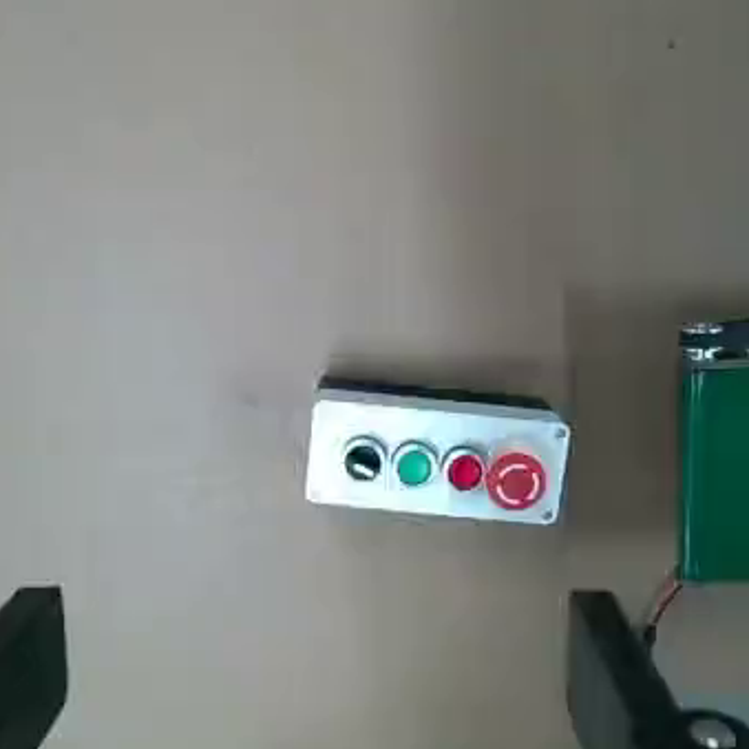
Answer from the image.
- Exercise: find the lateral displacement from the fingertips to the emergency-stop button at column 513, row 478.
- 95 millimetres right.
- Should the jaws be shifted right to match up with the green button at column 416, row 467?
- Yes.
- Is the gripper going to be short of the green button at column 416, row 467 even after moving 800 millimetres in the direction it points?
- No.
